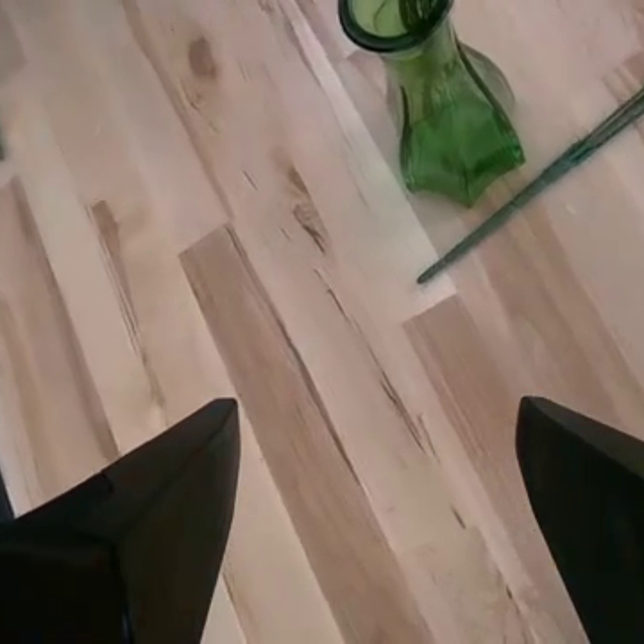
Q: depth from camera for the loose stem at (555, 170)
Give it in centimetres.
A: 27.4 centimeters.
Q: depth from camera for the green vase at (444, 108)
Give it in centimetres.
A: 23.9 centimeters.
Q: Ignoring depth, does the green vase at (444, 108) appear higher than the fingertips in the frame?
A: Yes.
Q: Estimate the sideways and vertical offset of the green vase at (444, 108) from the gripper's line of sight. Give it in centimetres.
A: Right by 3.7 centimeters, up by 5.4 centimeters.
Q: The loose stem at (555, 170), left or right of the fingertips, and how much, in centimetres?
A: Right by 9.6 centimeters.
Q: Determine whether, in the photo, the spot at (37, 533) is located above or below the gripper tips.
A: Below.
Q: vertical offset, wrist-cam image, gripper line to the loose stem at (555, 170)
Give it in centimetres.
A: Up by 2.6 centimeters.
